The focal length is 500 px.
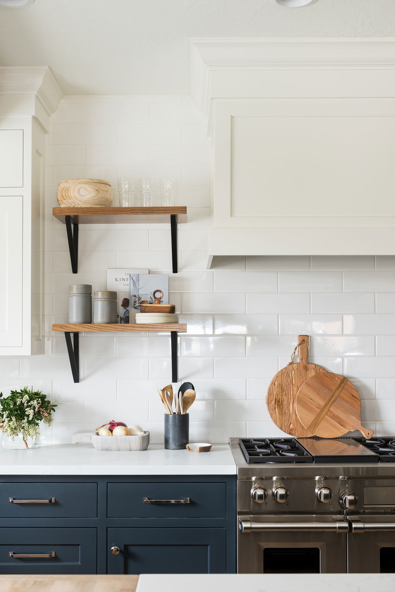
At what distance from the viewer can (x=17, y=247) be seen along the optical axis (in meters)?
2.31

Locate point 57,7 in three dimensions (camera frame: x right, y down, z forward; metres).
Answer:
(-0.53, -1.10, 1.89)

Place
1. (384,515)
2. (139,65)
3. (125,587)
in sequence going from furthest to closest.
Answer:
(139,65)
(384,515)
(125,587)

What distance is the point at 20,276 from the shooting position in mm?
2309

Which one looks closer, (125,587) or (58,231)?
(125,587)

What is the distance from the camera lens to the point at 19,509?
6.54ft

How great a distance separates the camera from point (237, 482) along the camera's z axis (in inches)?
77.4

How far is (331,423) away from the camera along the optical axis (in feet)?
8.02

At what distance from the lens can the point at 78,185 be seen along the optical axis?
2326 mm

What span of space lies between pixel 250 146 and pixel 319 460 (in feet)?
4.42

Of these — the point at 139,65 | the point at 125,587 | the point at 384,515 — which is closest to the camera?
the point at 125,587

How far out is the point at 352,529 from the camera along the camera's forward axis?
1.90 m

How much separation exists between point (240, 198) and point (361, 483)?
1.26 m

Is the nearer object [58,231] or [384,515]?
[384,515]

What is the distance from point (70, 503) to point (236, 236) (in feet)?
4.23

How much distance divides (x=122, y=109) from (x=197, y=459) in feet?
5.85

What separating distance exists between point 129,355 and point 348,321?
1131 mm

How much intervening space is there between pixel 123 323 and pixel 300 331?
89 cm

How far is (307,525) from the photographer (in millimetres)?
1904

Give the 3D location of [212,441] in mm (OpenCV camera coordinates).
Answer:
(76, 728, 2488)

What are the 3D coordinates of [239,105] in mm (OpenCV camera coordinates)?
(183, -819, 2139)

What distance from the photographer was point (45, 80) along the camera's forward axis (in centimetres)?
236

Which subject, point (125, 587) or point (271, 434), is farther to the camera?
point (271, 434)
